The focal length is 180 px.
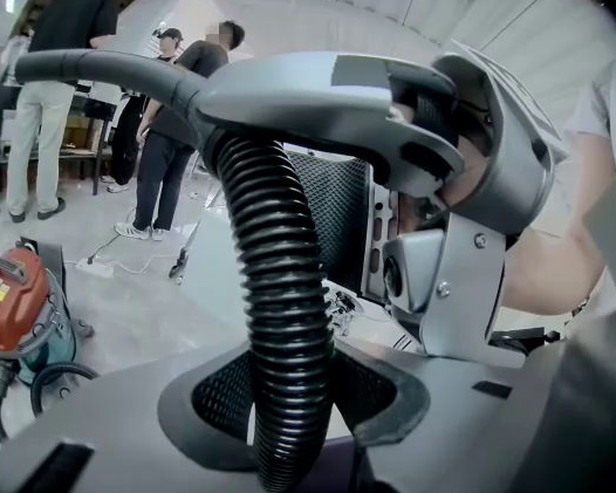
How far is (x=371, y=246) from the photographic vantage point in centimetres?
12.6

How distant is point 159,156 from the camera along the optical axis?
827mm

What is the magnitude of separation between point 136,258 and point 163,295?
0.364 meters

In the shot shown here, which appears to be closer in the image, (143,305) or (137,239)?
(143,305)

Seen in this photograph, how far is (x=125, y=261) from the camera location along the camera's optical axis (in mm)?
781

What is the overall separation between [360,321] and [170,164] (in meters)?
2.306

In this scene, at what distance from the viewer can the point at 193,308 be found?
876mm

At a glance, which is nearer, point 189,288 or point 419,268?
point 419,268

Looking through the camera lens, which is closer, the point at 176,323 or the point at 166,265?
the point at 176,323

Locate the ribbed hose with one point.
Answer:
[280, 335]

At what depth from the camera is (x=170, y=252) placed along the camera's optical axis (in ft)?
3.639

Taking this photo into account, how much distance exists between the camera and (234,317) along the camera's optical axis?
0.916 meters

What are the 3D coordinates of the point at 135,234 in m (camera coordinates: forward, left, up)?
(0.992, 1.297, 0.100)

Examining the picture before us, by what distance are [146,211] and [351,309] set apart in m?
1.998

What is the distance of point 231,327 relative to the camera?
936 millimetres

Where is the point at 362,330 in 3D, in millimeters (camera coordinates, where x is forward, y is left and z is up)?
(1754, -589, -888)

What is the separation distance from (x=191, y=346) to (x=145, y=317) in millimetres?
277

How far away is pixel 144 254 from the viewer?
0.927 m
